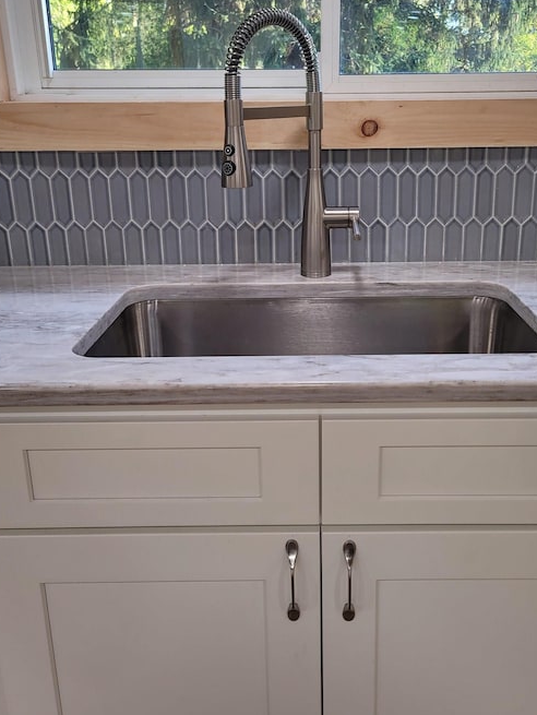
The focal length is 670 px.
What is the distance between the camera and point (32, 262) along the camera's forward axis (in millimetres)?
1490

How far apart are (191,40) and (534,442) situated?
105 cm

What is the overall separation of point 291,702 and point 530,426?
0.56 m

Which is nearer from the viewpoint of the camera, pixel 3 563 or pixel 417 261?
pixel 3 563

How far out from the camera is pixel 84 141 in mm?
1372

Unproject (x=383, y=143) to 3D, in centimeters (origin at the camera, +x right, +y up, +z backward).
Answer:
(24, 44, -134)

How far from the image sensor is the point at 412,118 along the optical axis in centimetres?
132

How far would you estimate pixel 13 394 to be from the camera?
90cm

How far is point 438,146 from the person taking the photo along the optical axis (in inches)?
53.0

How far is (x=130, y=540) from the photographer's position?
0.97m

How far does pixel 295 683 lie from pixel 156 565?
29 centimetres

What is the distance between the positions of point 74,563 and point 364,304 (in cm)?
69

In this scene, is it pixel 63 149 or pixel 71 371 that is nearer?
pixel 71 371

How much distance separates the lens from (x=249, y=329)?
4.40 feet

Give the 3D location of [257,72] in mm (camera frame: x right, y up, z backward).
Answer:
(-24, 606, -1396)

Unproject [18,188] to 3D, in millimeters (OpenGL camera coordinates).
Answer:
(-535, 362, -1439)

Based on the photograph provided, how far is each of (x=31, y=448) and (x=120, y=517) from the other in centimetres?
16

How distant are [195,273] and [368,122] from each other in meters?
0.47

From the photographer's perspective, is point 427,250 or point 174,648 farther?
point 427,250

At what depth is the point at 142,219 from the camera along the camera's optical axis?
4.76ft

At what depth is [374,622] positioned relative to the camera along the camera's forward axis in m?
1.00
